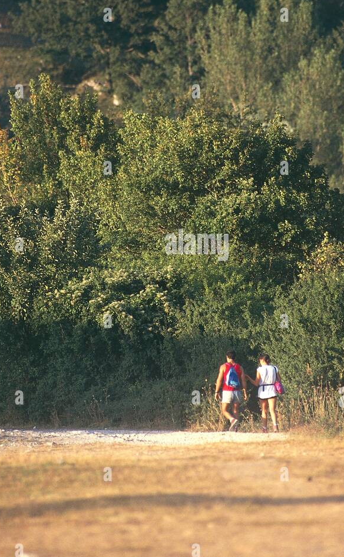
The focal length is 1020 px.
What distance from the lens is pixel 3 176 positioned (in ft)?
146

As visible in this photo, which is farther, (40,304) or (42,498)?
(40,304)

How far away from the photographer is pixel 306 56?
63.0 meters

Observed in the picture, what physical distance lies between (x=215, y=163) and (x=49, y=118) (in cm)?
1497

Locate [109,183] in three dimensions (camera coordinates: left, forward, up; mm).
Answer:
(2113, 34668, 3236)

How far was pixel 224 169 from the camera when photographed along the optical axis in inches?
1233

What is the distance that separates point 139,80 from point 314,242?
125 ft

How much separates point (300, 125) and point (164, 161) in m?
26.6

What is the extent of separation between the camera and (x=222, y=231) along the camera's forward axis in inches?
1167

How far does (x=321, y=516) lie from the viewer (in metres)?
10.4

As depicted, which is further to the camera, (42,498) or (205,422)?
(205,422)

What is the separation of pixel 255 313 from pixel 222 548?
16.5 meters

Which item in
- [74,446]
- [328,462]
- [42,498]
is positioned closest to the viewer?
[42,498]

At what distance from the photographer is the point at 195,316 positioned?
25.7 meters

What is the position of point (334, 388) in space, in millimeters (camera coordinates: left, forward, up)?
(-3664, 22839, -2472)

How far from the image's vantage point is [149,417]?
2435 centimetres

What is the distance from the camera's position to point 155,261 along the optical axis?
29299 millimetres

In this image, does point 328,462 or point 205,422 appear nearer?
point 328,462

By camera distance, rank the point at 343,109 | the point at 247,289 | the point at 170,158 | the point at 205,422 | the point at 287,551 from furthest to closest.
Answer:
the point at 343,109, the point at 170,158, the point at 247,289, the point at 205,422, the point at 287,551

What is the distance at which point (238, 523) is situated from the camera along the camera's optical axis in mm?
10126

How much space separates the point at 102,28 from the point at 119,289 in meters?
47.0

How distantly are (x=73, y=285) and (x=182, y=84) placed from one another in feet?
132

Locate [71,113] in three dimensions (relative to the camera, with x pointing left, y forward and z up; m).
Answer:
(4.30, 43.67, 7.05)
